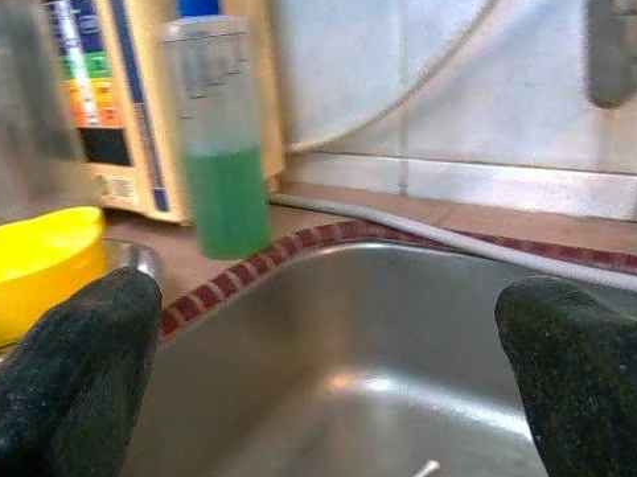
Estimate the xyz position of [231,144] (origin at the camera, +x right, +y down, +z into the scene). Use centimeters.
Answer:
(-6.3, -6.7, 37.9)

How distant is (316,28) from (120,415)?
483mm

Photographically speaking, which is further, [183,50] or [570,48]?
[570,48]

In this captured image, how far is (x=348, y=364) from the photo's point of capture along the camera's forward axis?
0.470 meters

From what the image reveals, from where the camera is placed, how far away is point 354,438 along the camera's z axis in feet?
1.442

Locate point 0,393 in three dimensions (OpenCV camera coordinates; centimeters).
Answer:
(-3.7, 1.8, 5.8)

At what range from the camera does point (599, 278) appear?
354mm

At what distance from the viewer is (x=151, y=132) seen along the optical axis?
410 mm

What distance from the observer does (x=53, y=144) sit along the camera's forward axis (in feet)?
1.461

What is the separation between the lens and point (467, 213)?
464 millimetres

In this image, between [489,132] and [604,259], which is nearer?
[604,259]

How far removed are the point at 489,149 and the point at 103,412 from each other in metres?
0.438

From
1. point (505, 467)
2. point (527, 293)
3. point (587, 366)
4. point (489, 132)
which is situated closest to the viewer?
point (587, 366)

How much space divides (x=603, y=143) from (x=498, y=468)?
0.257 meters

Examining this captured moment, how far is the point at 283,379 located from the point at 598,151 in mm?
303

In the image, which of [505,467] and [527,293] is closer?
[527,293]

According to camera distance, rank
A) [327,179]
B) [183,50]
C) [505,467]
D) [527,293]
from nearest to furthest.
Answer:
[527,293] < [183,50] < [505,467] < [327,179]

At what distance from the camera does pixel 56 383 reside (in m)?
0.060

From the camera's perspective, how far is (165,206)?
1.421 feet

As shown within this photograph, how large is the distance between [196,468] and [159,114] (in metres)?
0.262

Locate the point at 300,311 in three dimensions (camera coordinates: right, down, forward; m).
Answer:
(-0.016, 0.060, 0.439)

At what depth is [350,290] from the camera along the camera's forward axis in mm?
450

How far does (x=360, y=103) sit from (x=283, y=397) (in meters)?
0.277
